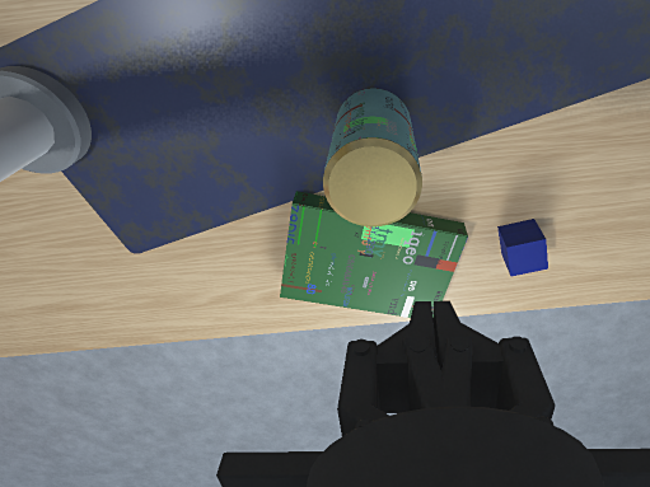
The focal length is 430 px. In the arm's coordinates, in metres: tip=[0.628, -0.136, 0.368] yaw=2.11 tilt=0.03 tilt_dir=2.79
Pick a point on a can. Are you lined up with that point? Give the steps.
Can: at (373, 160)
Where the gripper would land: (396, 88)
Offset right in the image ≈ -0.020 m
Offset up in the image ≈ -0.012 m
Image right, in the arm's axes = (cos(yaw), sin(yaw)) = (cos(2.11), sin(2.11)) = (-0.513, 0.858)
Image up, in the arm's axes = (-sin(yaw), cos(yaw)) = (-0.858, -0.513)
Move = offset right × image right + offset up × image up = -0.020 × (-0.513, 0.858) + (-0.012) × (-0.858, -0.513) = (0.021, -0.011) m
Target = tip + move = (0.628, -0.136) + (0.021, -0.011) = (0.649, -0.147) m
Distance to move = √(0.021² + (-0.011)²) = 0.024 m
Lined up (within 0.02 m)? 0.024 ≥ 0.02, so no
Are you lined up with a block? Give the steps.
Block: at (523, 247)
Where the gripper would land: (396, 88)
Offset right in the image ≈ 0.116 m
Offset up in the image ≈ -0.147 m
Image right, in the arm's axes = (cos(yaw), sin(yaw)) = (cos(2.11), sin(2.11)) = (-0.513, 0.858)
Image up, in the arm's axes = (-sin(yaw), cos(yaw)) = (-0.858, -0.513)
Move = offset right × image right + offset up × image up = 0.116 × (-0.513, 0.858) + (-0.147) × (-0.858, -0.513) = (0.067, 0.175) m
Target = tip + move = (0.628, -0.136) + (0.067, 0.175) = (0.695, 0.039) m
Distance to move = √(0.067² + 0.175²) = 0.187 m
Lined up (within 0.02 m)? 0.187 ≥ 0.02, so no
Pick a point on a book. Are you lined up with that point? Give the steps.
Book: at (368, 258)
Where the gripper would land: (396, 88)
Offset right in the image ≈ -0.035 m
Offset up in the image ≈ -0.161 m
Image right, in the arm's axes = (cos(yaw), sin(yaw)) = (cos(2.11), sin(2.11)) = (-0.513, 0.858)
Image up, in the arm's axes = (-sin(yaw), cos(yaw)) = (-0.858, -0.513)
Move = offset right × image right + offset up × image up = -0.035 × (-0.513, 0.858) + (-0.161) × (-0.858, -0.513) = (0.156, 0.053) m
Target = tip + move = (0.628, -0.136) + (0.156, 0.053) = (0.784, -0.083) m
Distance to move = √(0.156² + 0.053²) = 0.165 m
Lined up (within 0.02 m)? 0.165 ≥ 0.02, so no
